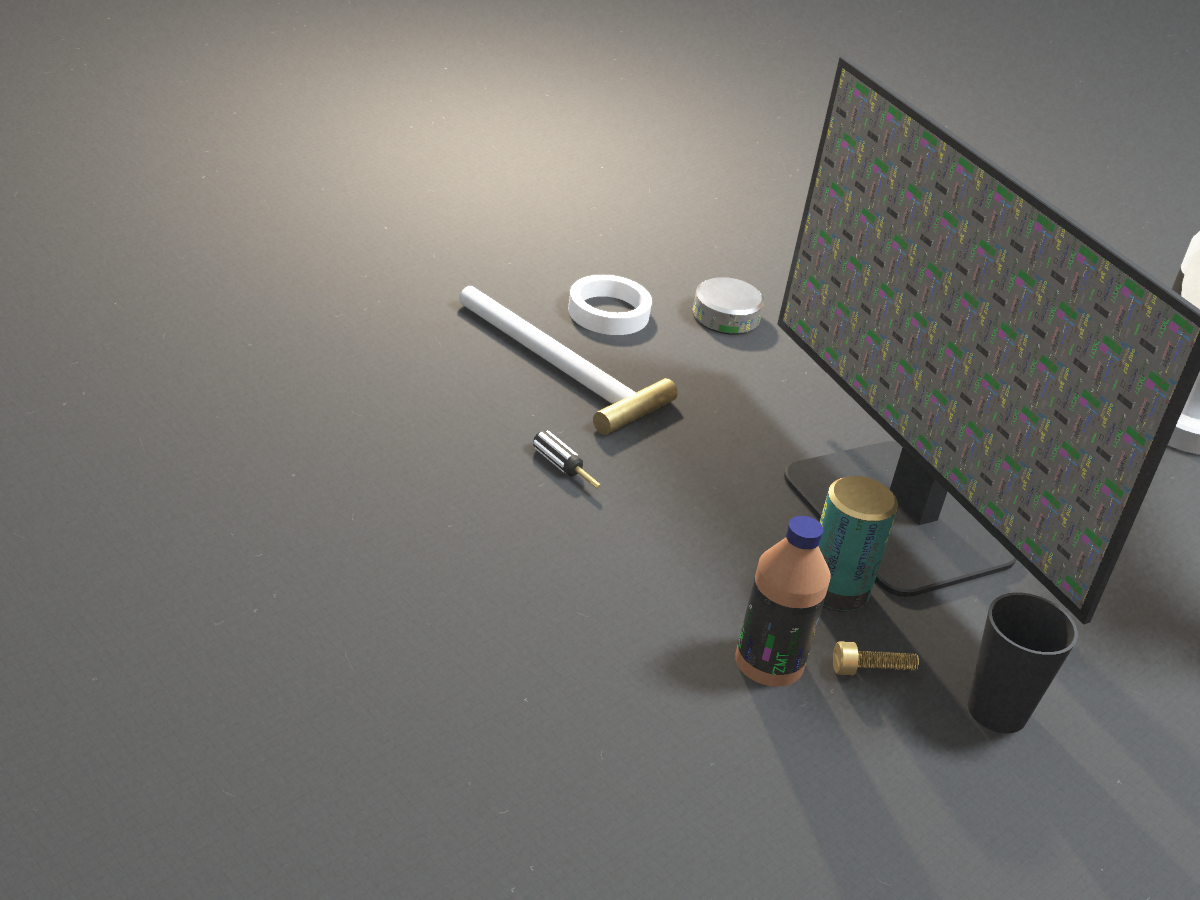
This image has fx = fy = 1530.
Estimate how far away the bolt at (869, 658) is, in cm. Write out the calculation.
Actual size: about 8.2 cm
Edges: (833, 658), (918, 658)
Size in the image = 918 - 833 = 85 px
Depth = focal length * actual size / size in the image = 1530 * 8.2 / 85 = 147.6 cm
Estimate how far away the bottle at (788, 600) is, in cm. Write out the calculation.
Actual size: about 6.4 cm
Edges: (751, 591), (821, 609)
Size in the image = sqrt((821 - 751)^2 + (609 - 591)^2) = 72 px
Depth = focal length * actual size / size in the image = 1530 * 6.4 / 72 = 136.0 cm
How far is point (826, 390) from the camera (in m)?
1.797
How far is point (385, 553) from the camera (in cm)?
146.8
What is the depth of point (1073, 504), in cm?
137.3
